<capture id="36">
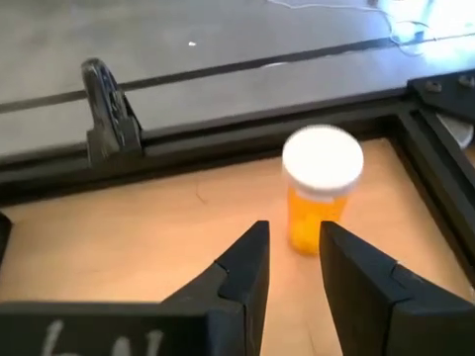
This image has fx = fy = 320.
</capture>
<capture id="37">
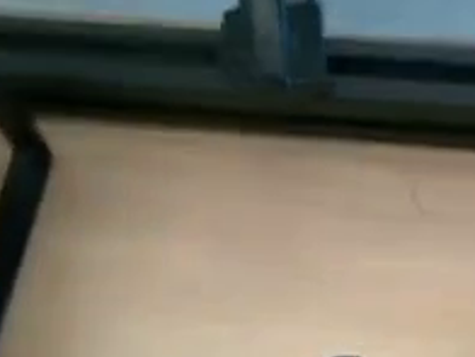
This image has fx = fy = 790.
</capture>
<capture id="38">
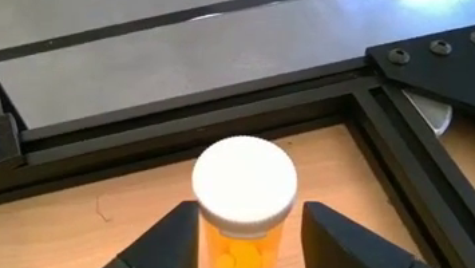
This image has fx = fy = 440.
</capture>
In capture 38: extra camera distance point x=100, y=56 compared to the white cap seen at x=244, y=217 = 1.32 m
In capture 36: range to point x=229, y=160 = 0.18 m
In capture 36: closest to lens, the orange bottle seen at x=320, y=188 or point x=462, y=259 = the orange bottle seen at x=320, y=188
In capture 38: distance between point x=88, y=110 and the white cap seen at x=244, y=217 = 1.25 m
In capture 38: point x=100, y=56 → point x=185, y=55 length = 0.28 m
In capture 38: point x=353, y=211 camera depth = 0.17 m
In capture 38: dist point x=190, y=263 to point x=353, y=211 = 0.11 m
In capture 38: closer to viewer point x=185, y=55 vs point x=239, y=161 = point x=239, y=161
